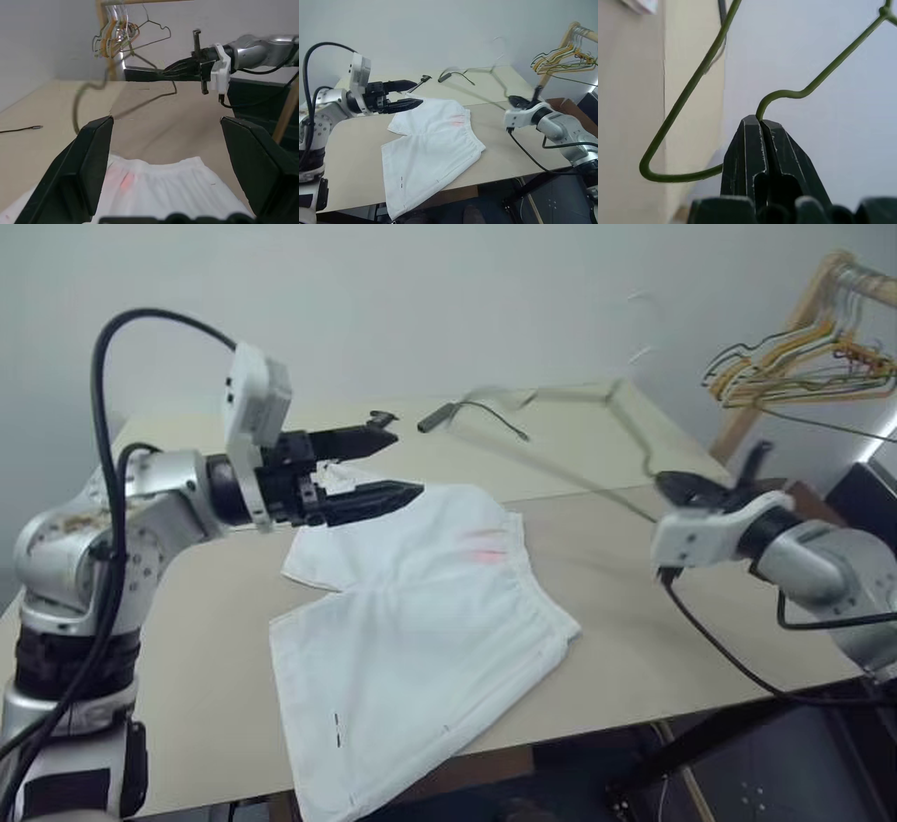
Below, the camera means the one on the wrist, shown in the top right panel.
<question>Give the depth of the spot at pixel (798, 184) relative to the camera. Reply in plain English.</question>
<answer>Its depth is about 5.7 cm.</answer>
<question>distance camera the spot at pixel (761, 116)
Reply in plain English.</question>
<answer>I'd say 9.6 cm.</answer>
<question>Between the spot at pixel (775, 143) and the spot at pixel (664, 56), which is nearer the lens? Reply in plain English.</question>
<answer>Closer: the spot at pixel (775, 143)</answer>
